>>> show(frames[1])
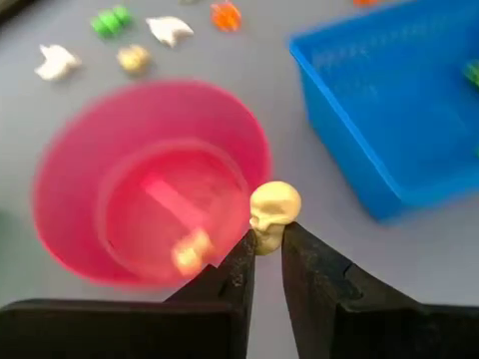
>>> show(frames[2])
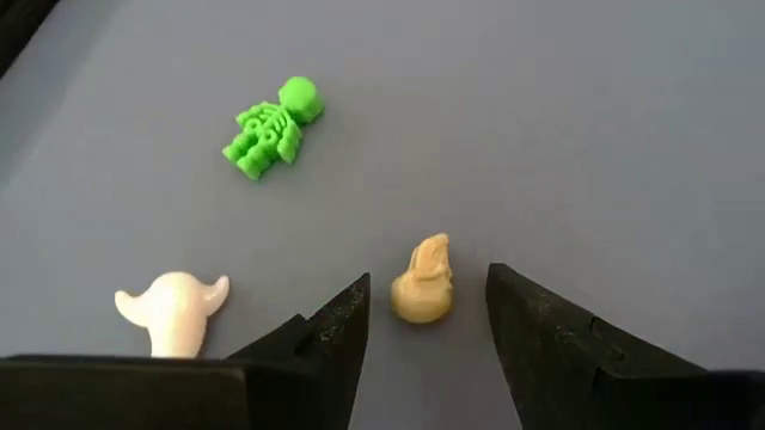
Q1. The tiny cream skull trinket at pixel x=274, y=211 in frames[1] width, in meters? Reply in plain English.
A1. 0.015 m wide.

